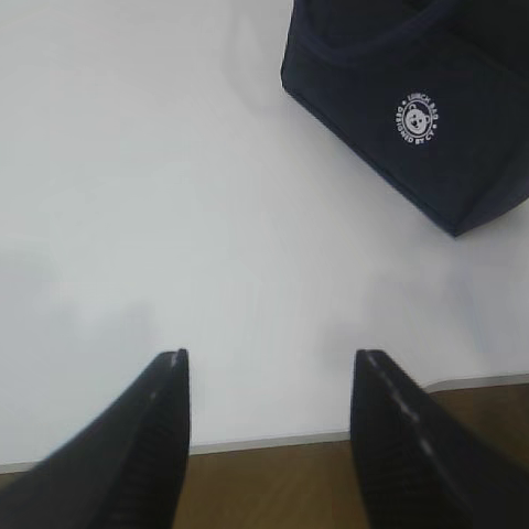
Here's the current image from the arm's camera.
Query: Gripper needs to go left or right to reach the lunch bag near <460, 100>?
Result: Right
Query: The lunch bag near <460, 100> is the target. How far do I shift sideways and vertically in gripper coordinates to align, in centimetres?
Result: 10.7 cm to the right, 4.3 cm up
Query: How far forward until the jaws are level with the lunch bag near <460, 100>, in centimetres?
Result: Approximately 21.6 cm
